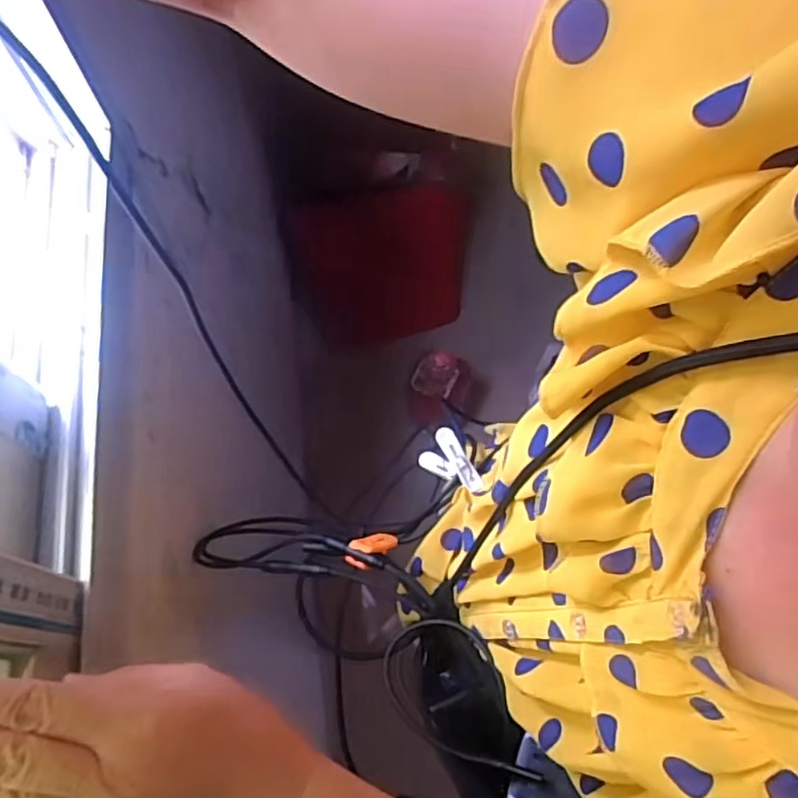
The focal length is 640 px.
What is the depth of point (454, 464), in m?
0.524
